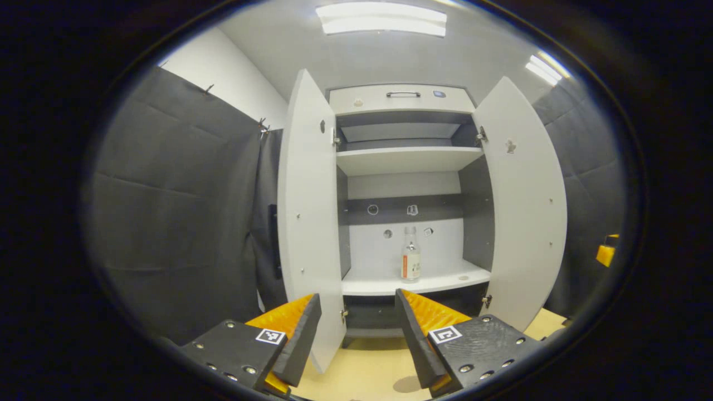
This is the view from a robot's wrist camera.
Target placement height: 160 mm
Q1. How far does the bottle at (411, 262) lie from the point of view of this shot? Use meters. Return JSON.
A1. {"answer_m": 0.229}

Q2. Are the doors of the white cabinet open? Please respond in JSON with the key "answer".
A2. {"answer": "yes"}

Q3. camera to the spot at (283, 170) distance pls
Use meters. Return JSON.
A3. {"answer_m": 0.115}

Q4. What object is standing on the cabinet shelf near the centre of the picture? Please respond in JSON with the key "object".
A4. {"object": "bottle"}

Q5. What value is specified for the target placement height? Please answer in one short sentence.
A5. The specified target placement height is 160 mm.

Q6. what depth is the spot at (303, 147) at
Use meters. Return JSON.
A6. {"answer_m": 0.139}

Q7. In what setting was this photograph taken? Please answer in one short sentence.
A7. The setting is an indoor area with dark fabric hung along the sides and lights on the ceiling.

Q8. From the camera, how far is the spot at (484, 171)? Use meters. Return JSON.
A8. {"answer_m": 0.215}

